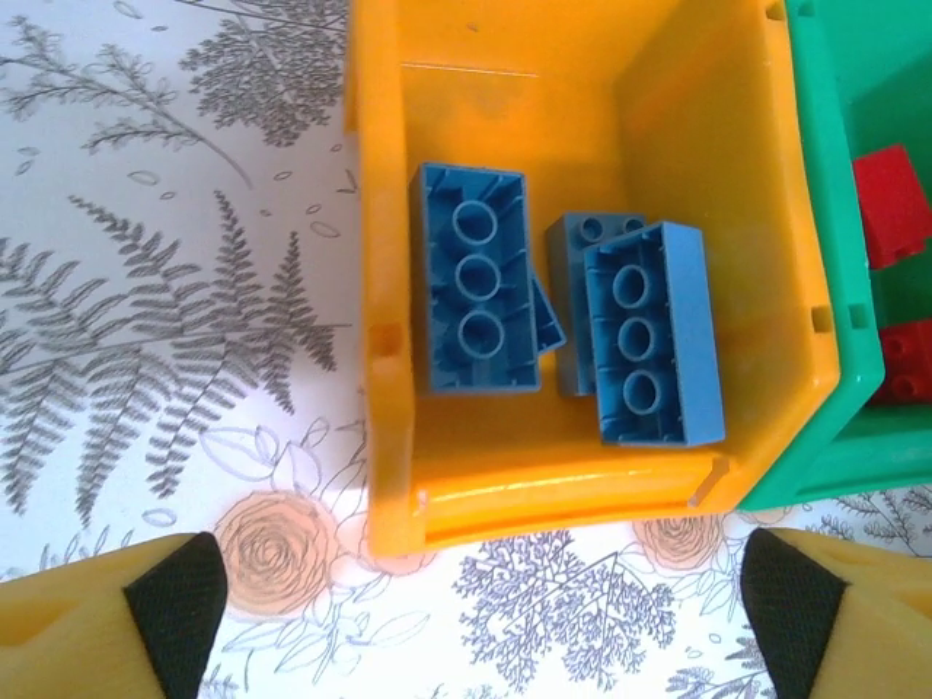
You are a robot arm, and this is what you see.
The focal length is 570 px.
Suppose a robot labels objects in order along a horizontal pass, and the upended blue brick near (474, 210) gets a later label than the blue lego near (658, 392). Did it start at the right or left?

right

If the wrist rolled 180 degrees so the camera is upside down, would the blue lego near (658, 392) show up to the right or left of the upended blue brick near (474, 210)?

left

